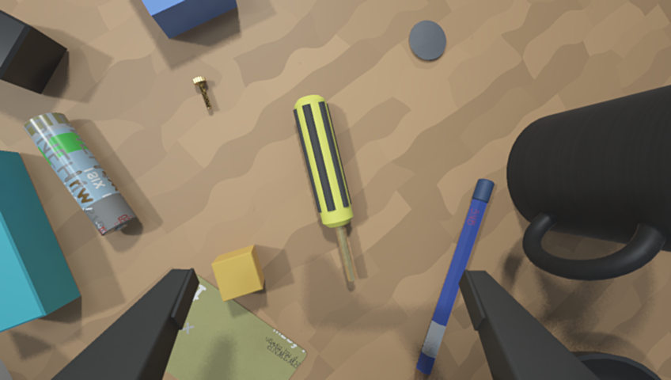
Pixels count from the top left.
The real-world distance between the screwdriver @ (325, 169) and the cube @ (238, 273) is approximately seventy-three millimetres.
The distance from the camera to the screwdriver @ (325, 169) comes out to one hundred eighty-two millimetres.
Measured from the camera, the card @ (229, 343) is one hundred ninety-three millimetres away.
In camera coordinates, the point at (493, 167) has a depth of two hundred twenty-one millimetres.
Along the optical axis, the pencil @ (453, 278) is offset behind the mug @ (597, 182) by forty-seven millimetres.
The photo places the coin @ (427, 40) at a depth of two hundred nine millimetres.
